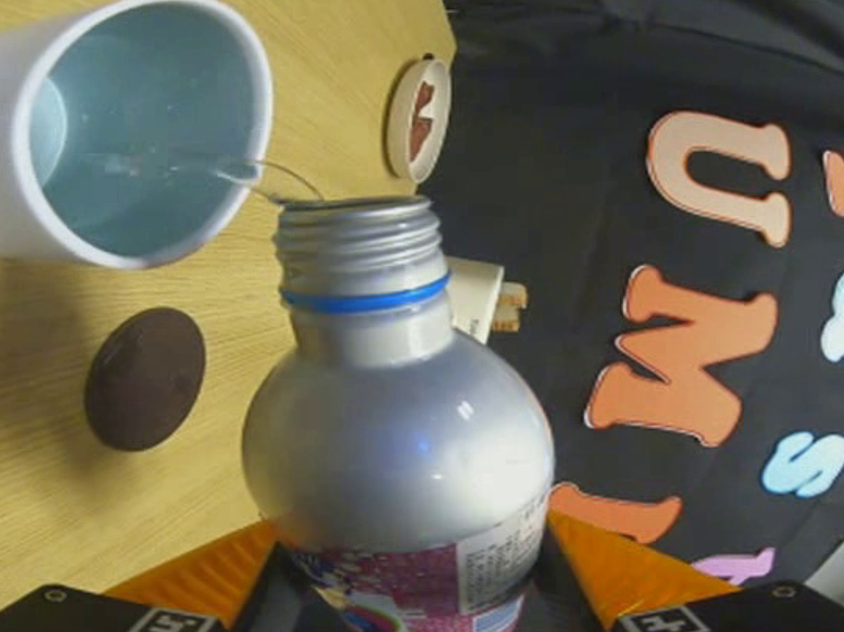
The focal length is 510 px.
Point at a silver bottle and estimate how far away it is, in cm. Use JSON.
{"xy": [393, 441], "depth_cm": 8.9}
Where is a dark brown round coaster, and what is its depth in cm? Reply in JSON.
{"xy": [144, 377], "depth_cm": 27.4}
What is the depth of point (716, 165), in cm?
74.9
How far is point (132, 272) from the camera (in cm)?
23.9
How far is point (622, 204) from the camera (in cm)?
80.7
